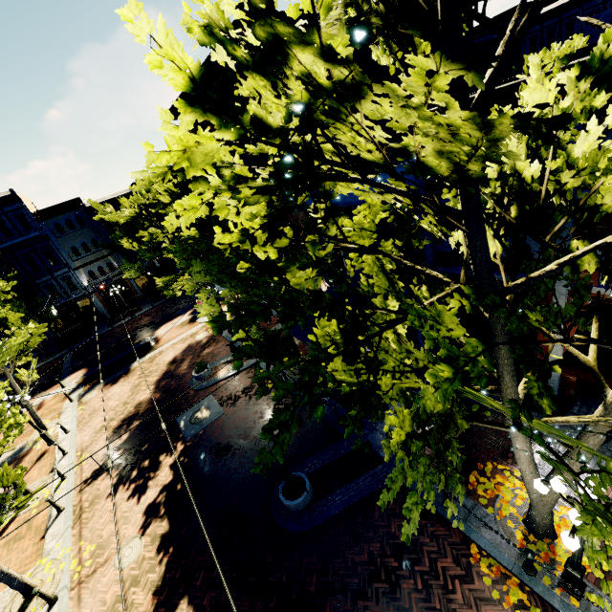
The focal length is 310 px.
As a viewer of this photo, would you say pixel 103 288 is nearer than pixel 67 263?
Yes

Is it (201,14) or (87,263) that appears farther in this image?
(87,263)

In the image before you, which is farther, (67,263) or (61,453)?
(67,263)

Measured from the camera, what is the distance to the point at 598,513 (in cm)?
287

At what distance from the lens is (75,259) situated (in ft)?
105

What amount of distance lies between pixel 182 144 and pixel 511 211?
5.46 meters

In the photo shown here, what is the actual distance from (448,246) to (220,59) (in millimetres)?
9556

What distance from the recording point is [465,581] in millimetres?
7230

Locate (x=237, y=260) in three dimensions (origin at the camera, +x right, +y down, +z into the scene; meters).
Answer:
(-0.75, -0.50, 3.38)

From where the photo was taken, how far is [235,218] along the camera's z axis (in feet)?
13.3

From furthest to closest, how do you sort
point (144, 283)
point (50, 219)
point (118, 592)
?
1. point (144, 283)
2. point (50, 219)
3. point (118, 592)

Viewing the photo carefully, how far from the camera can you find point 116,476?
44.7 ft

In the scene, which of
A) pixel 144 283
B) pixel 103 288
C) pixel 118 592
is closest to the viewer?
pixel 118 592

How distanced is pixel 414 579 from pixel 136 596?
8197 millimetres

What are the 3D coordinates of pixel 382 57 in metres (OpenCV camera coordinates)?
(1.19, -3.85, 4.75)

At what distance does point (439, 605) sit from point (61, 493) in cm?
1544

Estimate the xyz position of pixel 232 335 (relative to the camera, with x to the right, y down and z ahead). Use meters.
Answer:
(-5.03, 2.01, 21.05)

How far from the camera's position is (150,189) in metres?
19.3

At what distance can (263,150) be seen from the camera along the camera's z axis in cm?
420

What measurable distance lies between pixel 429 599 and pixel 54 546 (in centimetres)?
1317

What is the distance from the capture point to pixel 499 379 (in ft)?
18.9

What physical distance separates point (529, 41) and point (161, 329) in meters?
49.4

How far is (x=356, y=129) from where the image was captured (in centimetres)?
304
